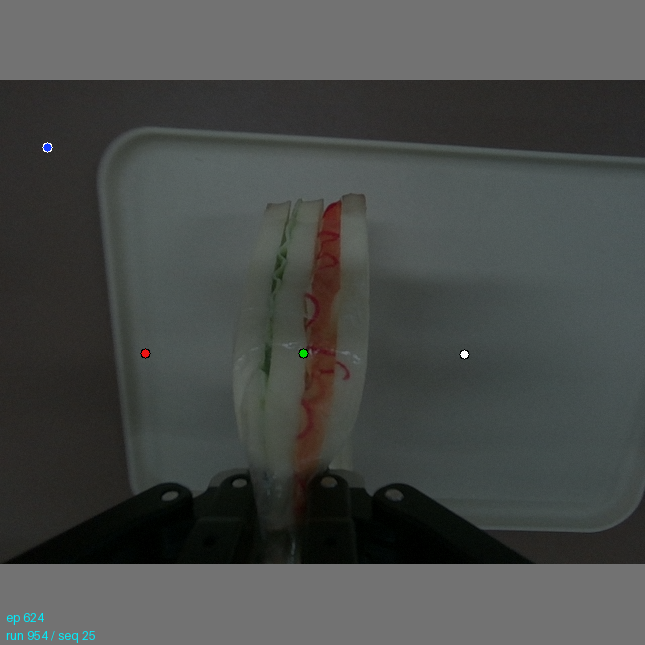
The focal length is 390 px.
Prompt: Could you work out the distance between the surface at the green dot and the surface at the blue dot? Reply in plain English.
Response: Around 217 mm, point to point.

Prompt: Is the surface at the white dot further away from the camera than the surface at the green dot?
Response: Yep.

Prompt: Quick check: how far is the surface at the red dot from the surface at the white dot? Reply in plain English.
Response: Estimated: 216 mm.

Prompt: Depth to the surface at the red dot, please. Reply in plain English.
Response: Roughly 264 mm from the viewpoint.

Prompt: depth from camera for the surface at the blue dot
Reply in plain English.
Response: Depth: 228 mm.

